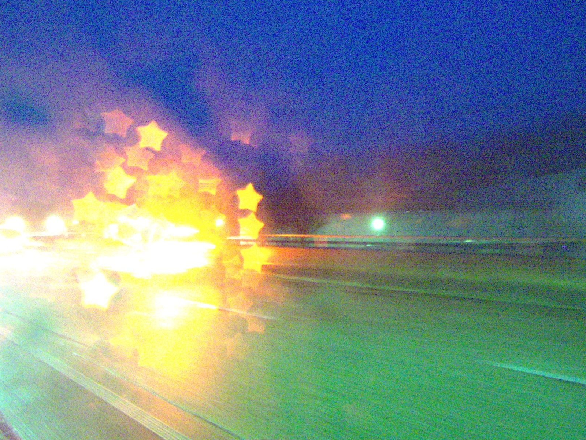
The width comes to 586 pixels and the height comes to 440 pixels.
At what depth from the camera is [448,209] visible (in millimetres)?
63003

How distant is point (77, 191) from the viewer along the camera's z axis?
101 feet

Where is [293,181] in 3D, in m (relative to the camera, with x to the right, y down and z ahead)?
(-0.05, -4.38, 42.43)

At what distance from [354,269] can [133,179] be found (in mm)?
15048

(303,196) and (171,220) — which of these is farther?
(171,220)

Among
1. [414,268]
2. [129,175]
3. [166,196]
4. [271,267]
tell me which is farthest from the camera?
[166,196]

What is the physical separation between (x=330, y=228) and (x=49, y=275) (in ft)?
184

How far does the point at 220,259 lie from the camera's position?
9.47m

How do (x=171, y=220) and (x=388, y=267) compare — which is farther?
(x=171, y=220)

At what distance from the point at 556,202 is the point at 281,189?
4758 centimetres

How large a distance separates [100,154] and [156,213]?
4894cm

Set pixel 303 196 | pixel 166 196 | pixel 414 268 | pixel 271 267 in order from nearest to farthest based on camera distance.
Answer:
pixel 414 268, pixel 271 267, pixel 303 196, pixel 166 196

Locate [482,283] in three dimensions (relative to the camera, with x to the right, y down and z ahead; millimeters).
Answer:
(3578, 1177, 7193)

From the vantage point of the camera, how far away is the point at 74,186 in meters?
30.6

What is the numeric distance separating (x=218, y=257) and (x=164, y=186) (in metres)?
64.2

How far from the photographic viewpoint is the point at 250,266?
10663 millimetres

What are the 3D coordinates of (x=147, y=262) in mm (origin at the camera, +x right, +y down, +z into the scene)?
(-3829, 1084, 9345)

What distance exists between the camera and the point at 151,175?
1891cm

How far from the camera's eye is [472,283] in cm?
724

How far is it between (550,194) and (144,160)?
66.5 metres

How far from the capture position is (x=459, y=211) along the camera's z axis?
205 feet

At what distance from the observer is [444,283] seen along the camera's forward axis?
7.51m

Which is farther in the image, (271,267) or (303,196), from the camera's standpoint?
(303,196)
